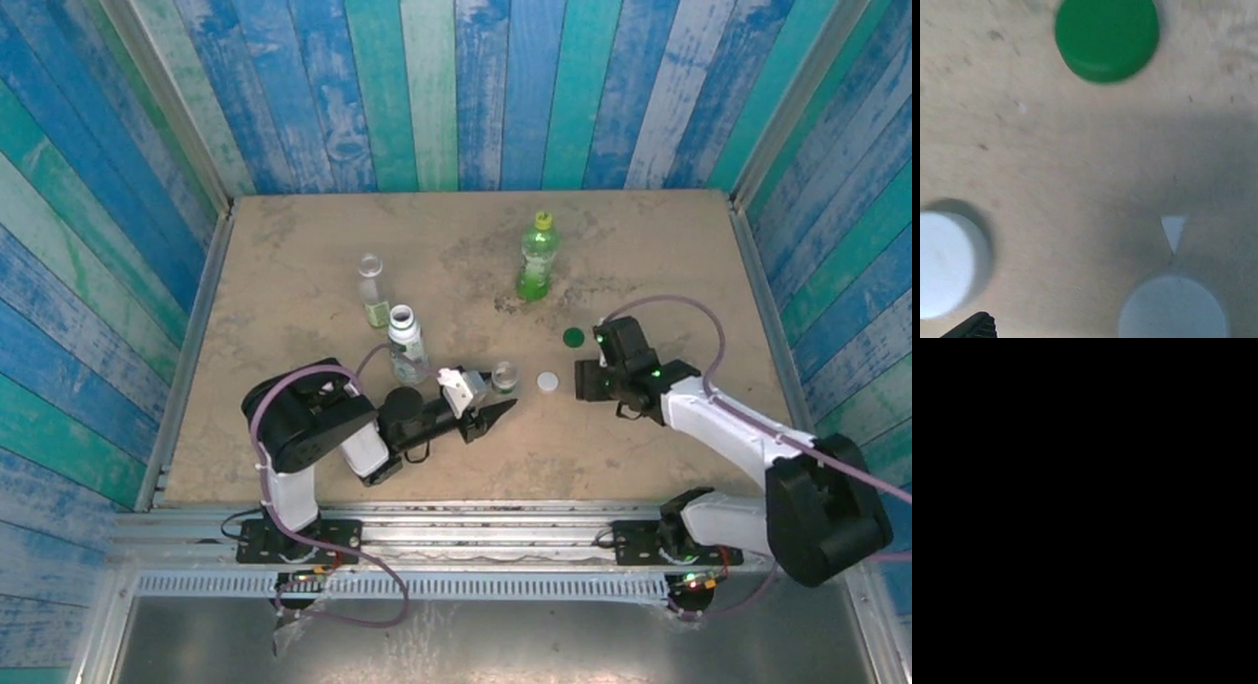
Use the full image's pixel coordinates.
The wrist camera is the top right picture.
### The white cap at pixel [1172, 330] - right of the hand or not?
yes

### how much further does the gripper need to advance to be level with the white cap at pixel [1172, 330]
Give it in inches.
1.0

